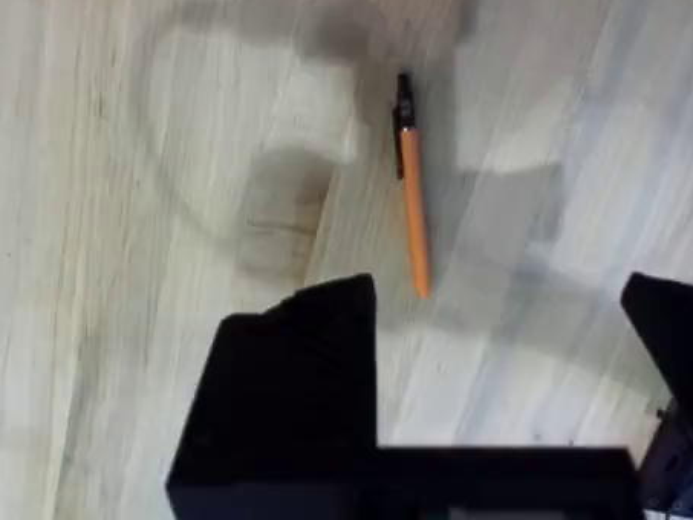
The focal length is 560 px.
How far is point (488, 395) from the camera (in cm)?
41.1
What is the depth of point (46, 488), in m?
0.415
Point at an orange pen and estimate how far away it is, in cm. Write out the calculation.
Position in the image: (403, 113)
Edge pixels: (400, 74), (422, 298)
Apparent size = √((422 − 400)² + (298 − 74)²) = 225 px
True size ≈ 14.5 cm
Distance = focal length × true size / apparent size = 560 × 14.5 / 225 = 36.1 cm
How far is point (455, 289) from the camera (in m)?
0.385
